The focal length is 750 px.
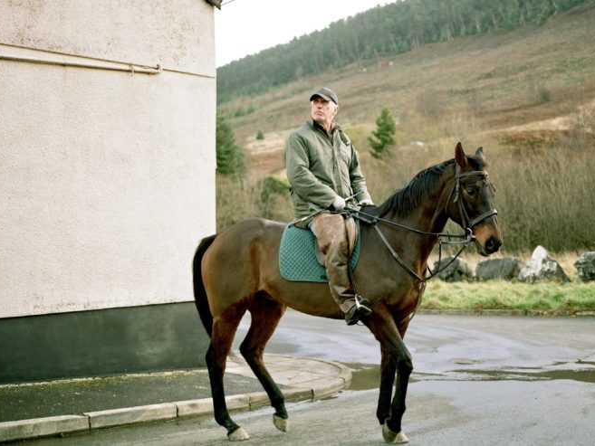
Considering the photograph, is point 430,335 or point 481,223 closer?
point 481,223

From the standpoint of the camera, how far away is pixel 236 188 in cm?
6238

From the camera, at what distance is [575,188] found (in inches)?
1289

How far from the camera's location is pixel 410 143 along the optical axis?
63435 millimetres

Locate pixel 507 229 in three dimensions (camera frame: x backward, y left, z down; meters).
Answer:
(-33.68, -9.48, 0.29)

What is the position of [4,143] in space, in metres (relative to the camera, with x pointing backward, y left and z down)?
(-9.50, 3.69, -1.00)

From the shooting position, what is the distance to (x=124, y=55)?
10.6 meters

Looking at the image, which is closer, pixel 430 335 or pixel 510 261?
pixel 430 335

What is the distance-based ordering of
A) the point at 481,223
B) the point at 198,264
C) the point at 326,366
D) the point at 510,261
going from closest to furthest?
the point at 481,223
the point at 198,264
the point at 326,366
the point at 510,261

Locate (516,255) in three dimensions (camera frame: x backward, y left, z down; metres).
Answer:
(-32.15, -9.44, 1.40)

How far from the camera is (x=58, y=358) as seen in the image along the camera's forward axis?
32.2 ft

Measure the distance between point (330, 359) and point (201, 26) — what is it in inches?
231

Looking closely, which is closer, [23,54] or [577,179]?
[23,54]

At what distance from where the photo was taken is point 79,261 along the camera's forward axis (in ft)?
32.9

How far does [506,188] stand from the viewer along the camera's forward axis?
114 ft

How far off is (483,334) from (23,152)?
976 cm

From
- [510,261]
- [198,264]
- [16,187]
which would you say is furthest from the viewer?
[510,261]

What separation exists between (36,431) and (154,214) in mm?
4063

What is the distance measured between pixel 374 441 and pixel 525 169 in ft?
103

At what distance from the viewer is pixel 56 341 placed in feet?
32.2

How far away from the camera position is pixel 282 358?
12.4m

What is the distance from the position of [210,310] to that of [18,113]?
3921 mm

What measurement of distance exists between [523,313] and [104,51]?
13.0 m
